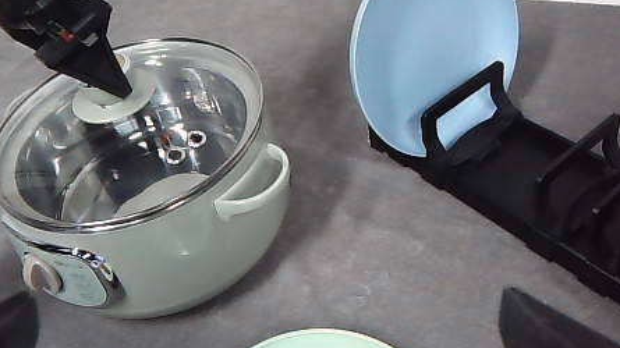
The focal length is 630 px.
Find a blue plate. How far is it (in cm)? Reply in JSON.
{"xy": [438, 16], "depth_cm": 60.3}
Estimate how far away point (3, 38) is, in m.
0.987
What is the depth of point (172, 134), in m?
0.631
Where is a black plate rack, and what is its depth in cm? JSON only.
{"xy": [549, 202], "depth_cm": 51.8}
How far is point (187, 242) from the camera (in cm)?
48.3
